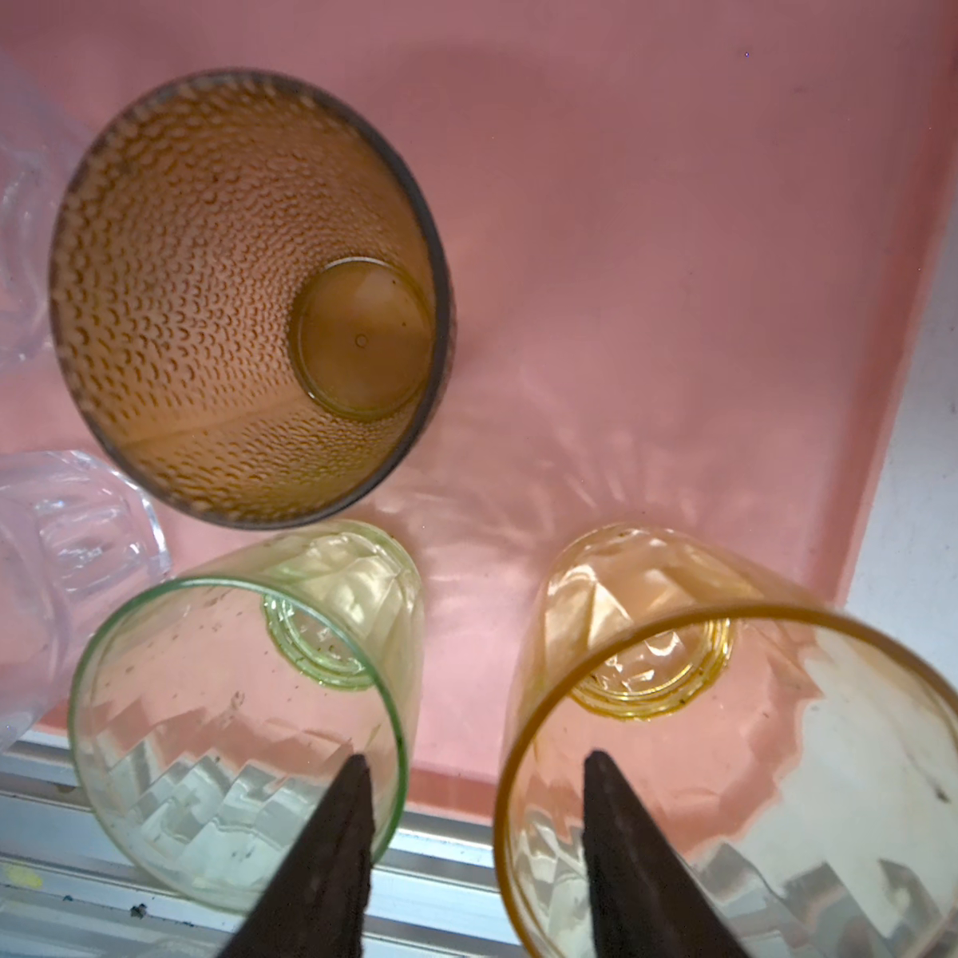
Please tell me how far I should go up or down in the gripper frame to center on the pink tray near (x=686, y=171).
9.2 cm up.
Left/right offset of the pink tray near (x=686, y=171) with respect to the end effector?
6.6 cm to the right.
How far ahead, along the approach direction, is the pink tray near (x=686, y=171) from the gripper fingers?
11.4 cm.
